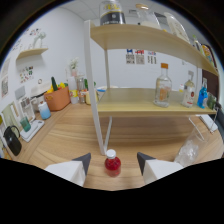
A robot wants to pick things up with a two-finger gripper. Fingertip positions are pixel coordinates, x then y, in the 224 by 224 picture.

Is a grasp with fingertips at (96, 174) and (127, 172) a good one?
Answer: No

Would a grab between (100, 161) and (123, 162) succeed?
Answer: Yes

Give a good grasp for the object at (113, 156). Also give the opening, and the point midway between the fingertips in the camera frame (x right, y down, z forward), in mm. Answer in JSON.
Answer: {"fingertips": [[98, 161], [125, 159]], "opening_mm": 58, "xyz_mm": [-1, 102, 166]}

